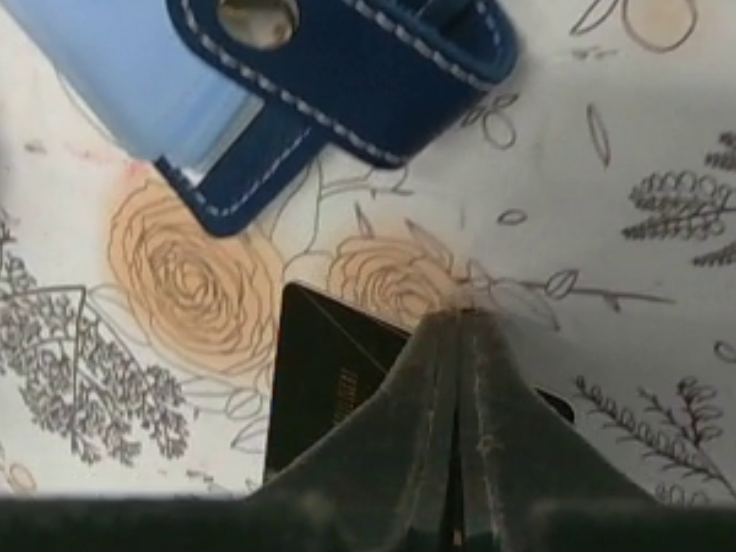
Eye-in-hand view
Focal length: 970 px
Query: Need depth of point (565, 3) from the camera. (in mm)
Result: 120 mm
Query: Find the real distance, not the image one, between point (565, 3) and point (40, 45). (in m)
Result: 0.081 m
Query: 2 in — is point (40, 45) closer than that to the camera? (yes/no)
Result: no
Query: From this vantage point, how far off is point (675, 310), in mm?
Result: 133 mm
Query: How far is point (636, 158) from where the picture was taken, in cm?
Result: 12.5 cm
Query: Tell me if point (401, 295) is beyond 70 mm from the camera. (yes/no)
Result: yes
